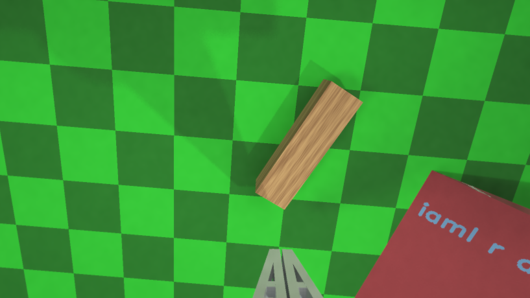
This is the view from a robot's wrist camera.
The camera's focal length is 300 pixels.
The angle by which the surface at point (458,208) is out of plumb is 59 degrees.
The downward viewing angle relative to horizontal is 74 degrees.
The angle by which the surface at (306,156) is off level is 0 degrees.
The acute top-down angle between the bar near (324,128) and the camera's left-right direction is 57 degrees.
